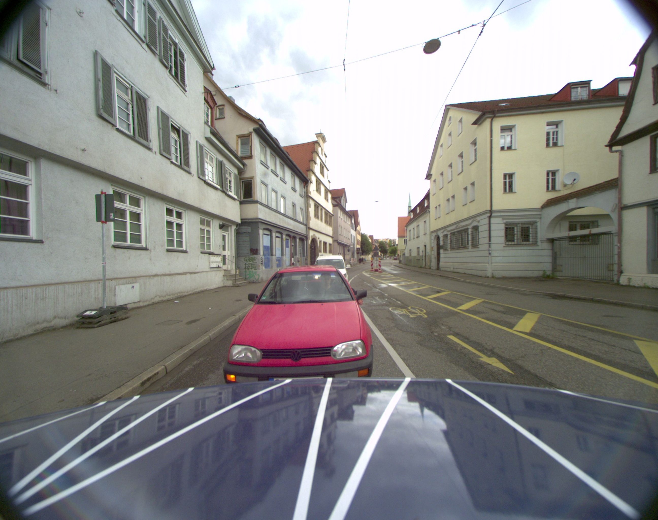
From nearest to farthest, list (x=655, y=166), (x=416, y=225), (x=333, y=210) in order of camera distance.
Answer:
(x=655, y=166)
(x=416, y=225)
(x=333, y=210)

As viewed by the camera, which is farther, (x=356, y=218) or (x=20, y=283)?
(x=356, y=218)

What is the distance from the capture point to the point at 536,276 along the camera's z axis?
15.1 meters

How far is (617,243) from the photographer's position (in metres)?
10.8

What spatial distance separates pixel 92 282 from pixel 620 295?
1714 centimetres

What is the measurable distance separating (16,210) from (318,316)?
616cm

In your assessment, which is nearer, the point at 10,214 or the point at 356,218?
the point at 10,214

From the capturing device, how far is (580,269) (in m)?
14.9

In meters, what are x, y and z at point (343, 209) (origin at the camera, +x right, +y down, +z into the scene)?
(2.33, -9.23, 40.56)

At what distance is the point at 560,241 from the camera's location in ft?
48.1

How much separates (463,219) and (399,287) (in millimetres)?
10711

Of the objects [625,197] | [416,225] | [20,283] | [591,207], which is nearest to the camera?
[20,283]

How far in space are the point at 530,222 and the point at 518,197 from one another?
6.15ft

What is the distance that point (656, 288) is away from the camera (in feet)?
30.4

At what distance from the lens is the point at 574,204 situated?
1278 centimetres

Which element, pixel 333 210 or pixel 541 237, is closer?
pixel 541 237

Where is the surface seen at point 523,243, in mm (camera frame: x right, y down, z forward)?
(12897, -1302, 15404)

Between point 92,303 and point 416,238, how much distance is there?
34914 millimetres

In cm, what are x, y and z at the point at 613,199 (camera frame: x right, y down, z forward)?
(1344, -297, 1096)

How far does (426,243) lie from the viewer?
29.2 metres

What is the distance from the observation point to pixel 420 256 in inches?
1276

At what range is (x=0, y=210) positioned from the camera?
4349mm

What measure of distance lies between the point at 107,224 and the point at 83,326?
7.32ft
